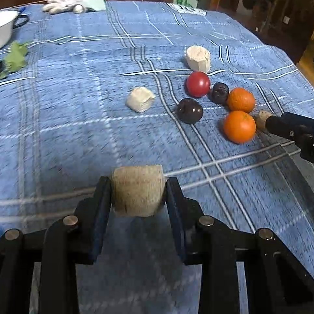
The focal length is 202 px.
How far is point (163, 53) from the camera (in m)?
0.287
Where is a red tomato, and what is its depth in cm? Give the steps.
Position in the image: (197, 84)
Opposite edges: (188, 76), (207, 94)
Span in pixels = sqrt((207 - 188)**2 + (94 - 76)**2) = 26 px
Real span ~ 3.1 cm
Distance from the camera = focal length * real span / span in pixels = 202 * 3.1 / 26 = 24.1 cm
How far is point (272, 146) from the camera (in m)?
0.192
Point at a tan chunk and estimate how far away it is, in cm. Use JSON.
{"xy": [137, 190], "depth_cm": 10.4}
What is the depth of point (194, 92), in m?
0.225
